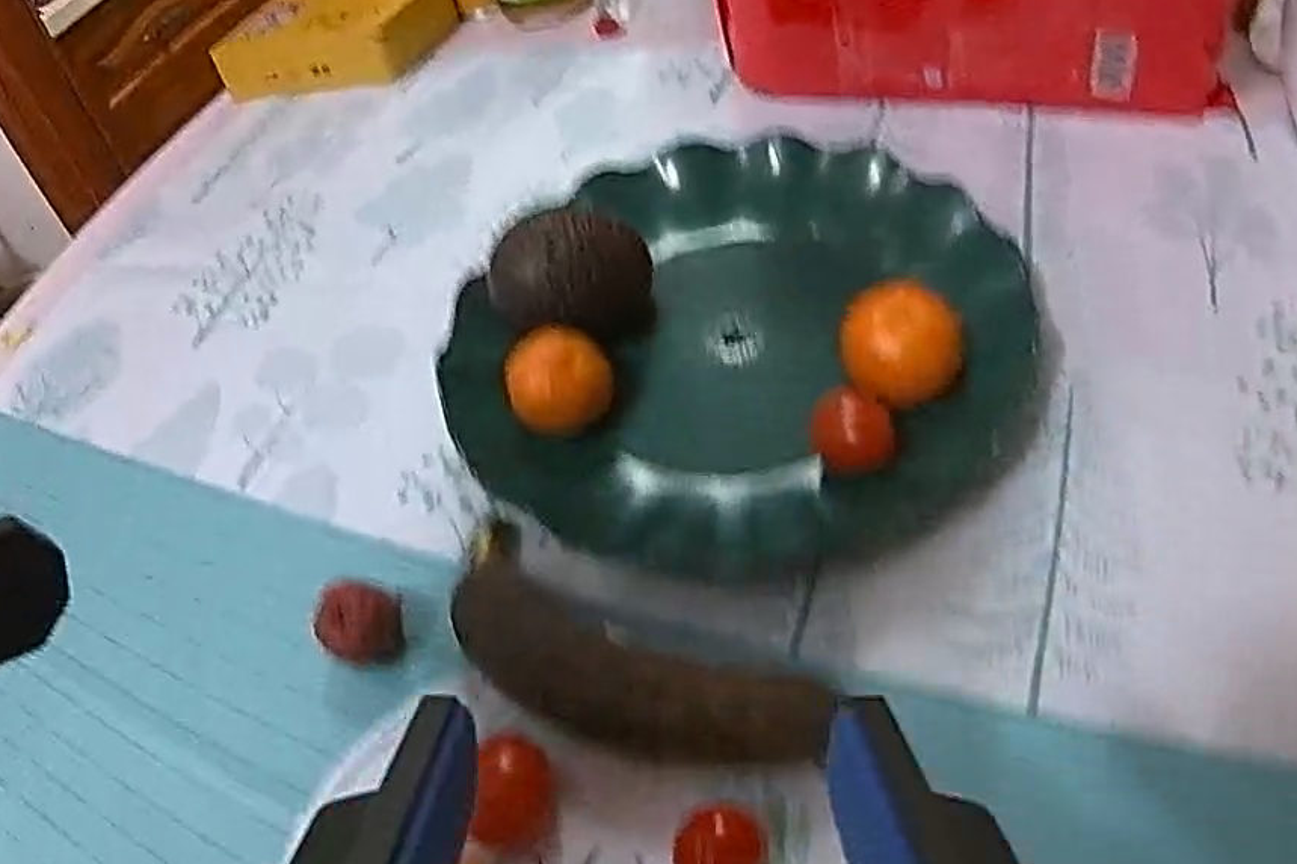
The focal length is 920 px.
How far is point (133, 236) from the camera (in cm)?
55.7
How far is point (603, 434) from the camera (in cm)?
35.9
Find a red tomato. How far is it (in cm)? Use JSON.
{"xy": [719, 852], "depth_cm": 24.0}
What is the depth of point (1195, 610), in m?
0.27
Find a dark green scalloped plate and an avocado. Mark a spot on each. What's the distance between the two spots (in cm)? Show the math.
Dark green scalloped plate: pixel (702, 478), depth ≈ 33.8 cm
Avocado: pixel (568, 266), depth ≈ 35.0 cm
Difference in the image plane ≈ 9.6 cm
Depth difference = 35.0 − 33.8 = 1.2 cm
Straight-line distance = √(difference in the image plane² + depth difference²) = √(9.6² + 1.2²) = 9.7 cm
